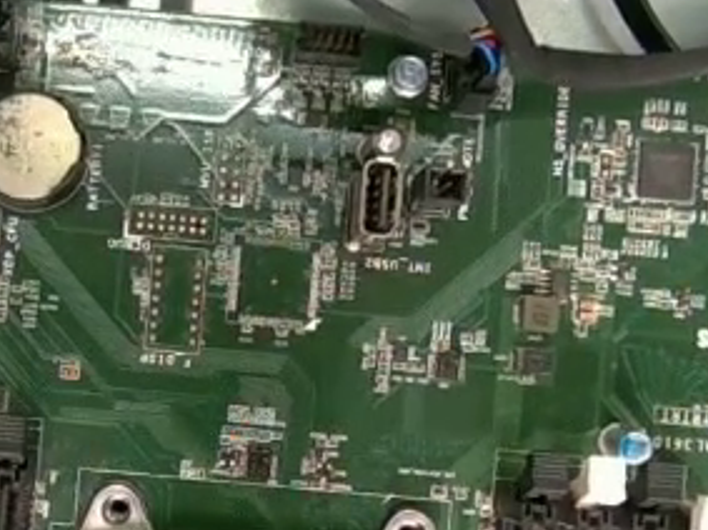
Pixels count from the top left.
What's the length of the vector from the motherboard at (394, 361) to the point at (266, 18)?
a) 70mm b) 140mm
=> a)
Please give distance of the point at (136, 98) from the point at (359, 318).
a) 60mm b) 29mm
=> a)
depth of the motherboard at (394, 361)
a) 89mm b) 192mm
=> b)
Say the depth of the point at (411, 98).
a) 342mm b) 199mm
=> b)
